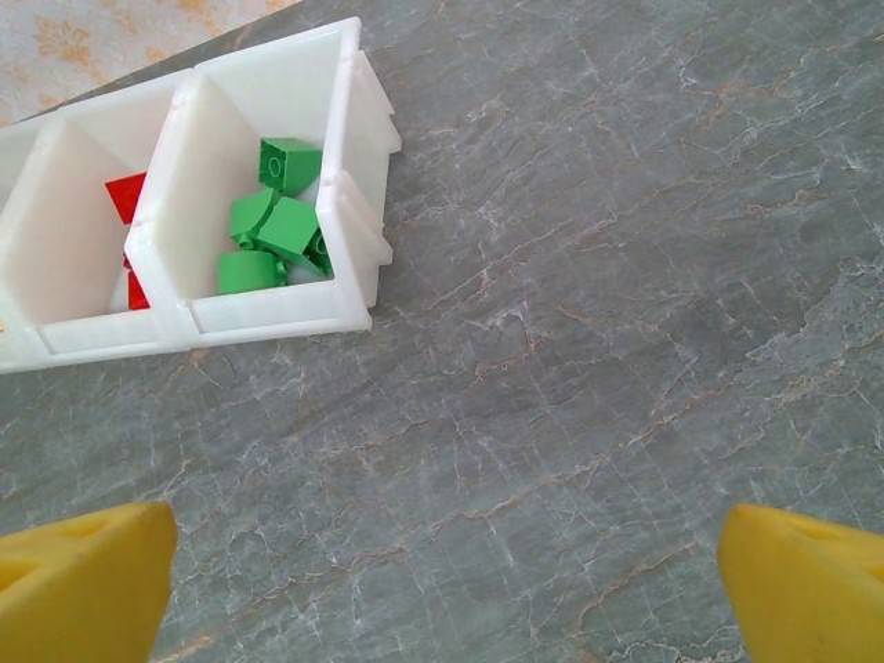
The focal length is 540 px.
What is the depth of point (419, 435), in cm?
28.2
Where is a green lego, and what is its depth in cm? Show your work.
Pixel: (250, 210)
Endpoints: (235, 240), (260, 191)
Apparent span = √((260 − 235)² + (240 − 191)²) = 55 px
Real span ≈ 3.6 cm
Distance from the camera = focal length × real span / apparent span = 540 × 3.6 / 55 = 35.3 cm
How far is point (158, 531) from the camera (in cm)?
8.8
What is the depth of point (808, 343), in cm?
24.0
